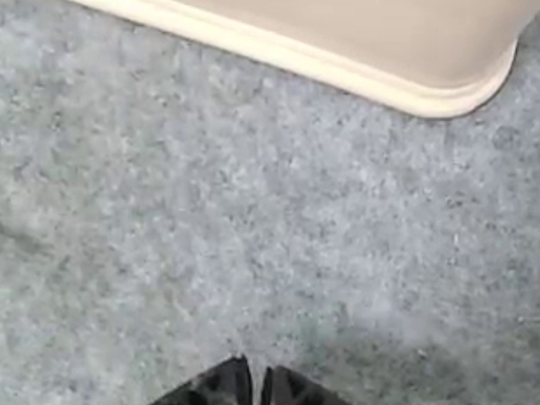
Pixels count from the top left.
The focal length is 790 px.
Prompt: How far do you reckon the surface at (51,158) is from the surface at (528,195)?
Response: Just about 3.8 in.

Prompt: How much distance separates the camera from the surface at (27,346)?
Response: Roughly 5.8 in from the viewpoint.

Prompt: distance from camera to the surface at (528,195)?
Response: Around 6.5 in.

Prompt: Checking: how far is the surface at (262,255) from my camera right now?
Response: 6.2 in from the camera.

